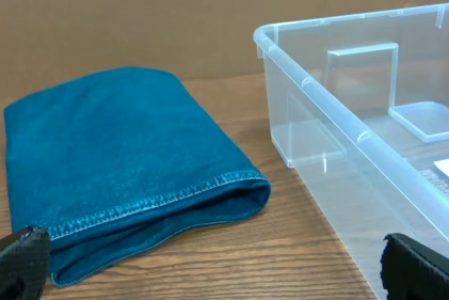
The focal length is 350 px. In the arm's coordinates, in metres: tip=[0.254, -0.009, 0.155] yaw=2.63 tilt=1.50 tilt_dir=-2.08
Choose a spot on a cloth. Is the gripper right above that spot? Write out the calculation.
Cloth: at (129, 171)
Where the gripper would land: below the image
Gap right in the image ≈ -0.081 m
Gap up in the image ≈ 0.176 m
Image right, in the arm's axes = (cos(yaw), sin(yaw)) = (cos(2.63), sin(2.63)) = (-0.872, 0.490)
Image up, in the arm's axes = (-sin(yaw), cos(yaw)) = (-0.490, -0.872)
Move = gap right × image right + gap up × image up = -0.081 × (-0.872, 0.490) + 0.176 × (-0.490, -0.872) = (-0.016, -0.193) m
Goal = tip + move = (0.254, -0.009) + (-0.016, -0.193) = (0.238, -0.202) m
Length of the move = √((-0.016)² + (-0.193)²) = 0.194 m
Lined up (within 0.02 m)? 0.194 ≥ 0.02, so no
